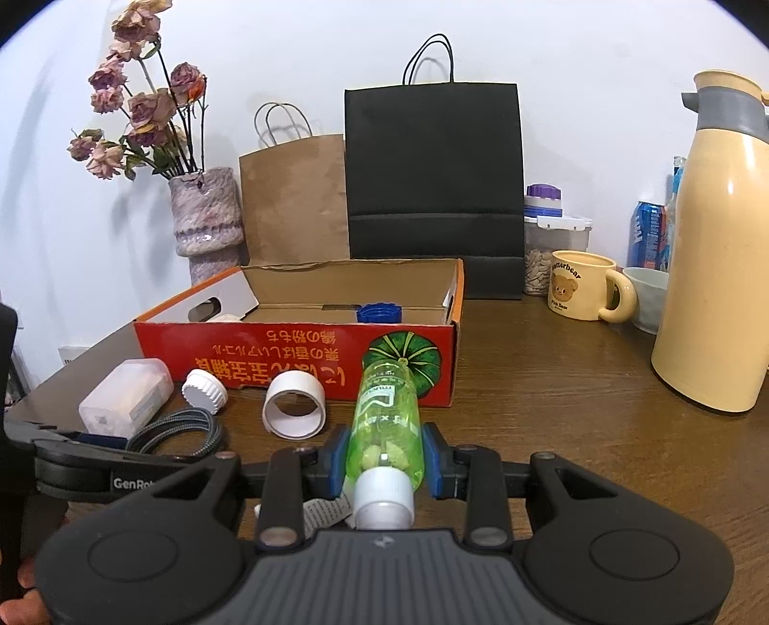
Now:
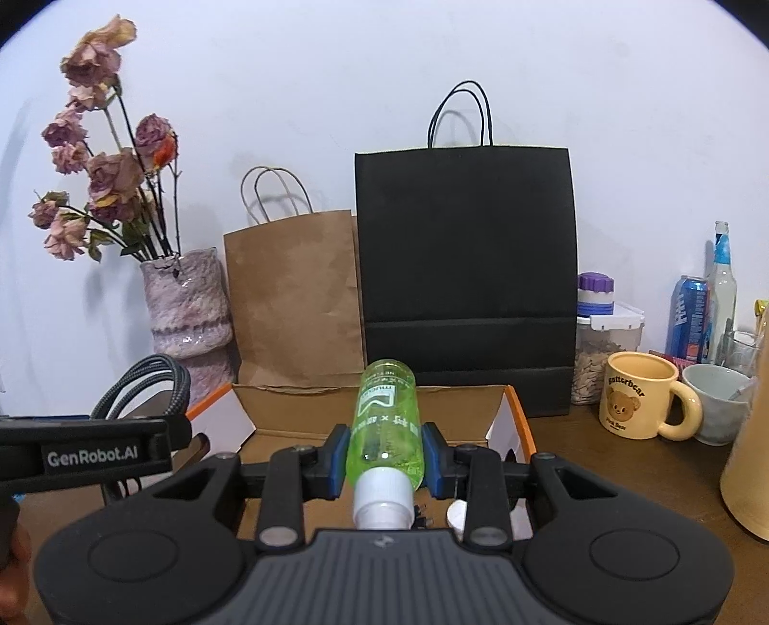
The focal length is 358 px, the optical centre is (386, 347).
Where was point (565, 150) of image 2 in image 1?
[514, 85]
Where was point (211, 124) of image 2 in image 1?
[229, 70]
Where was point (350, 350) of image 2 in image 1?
[339, 242]
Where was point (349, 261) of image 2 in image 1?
[340, 173]
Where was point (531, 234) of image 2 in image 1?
[483, 148]
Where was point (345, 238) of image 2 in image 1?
[338, 155]
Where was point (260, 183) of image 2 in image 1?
[270, 116]
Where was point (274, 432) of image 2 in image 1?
[273, 306]
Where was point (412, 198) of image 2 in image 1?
[388, 121]
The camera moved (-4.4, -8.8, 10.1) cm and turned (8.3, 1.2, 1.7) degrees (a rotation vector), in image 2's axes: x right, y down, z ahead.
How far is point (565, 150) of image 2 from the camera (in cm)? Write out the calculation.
Same point in image 1: (514, 85)
Lens distortion: too large to triangulate
Depth ~ 32.2 cm
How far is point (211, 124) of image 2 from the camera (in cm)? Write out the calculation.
Same point in image 1: (229, 70)
Lens distortion: too large to triangulate
Depth ~ 45.6 cm
